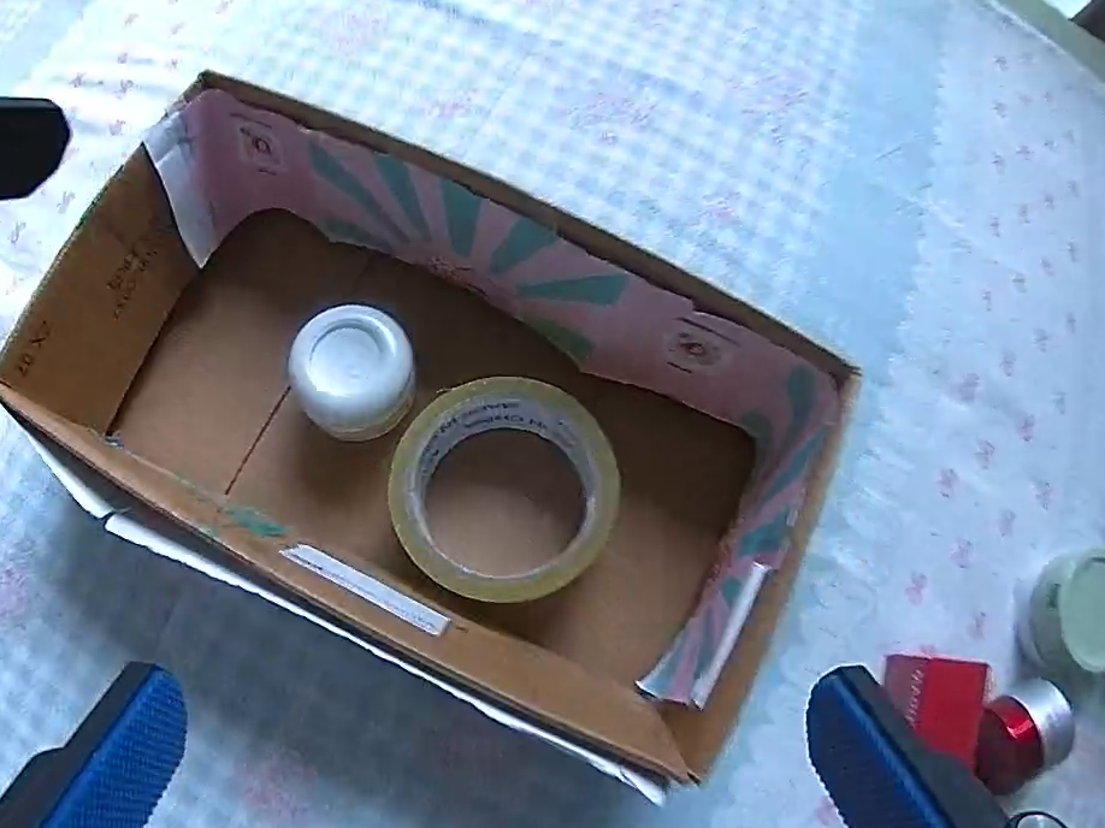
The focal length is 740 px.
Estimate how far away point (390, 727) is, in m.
0.32
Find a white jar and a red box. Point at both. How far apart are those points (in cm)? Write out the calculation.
White jar: pixel (353, 368), depth ≈ 31.0 cm
Red box: pixel (939, 701), depth ≈ 28.6 cm
Gap across the image ≈ 30.8 cm
Depth gap = 31.0 - 28.6 = 2.4 cm
Distance = √(gap across the image² + depth gap²) = √(30.8² + 2.4²) = 30.9 cm
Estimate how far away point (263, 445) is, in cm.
34.6
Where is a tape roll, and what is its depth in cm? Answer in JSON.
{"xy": [506, 489], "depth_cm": 34.5}
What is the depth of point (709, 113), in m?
0.39
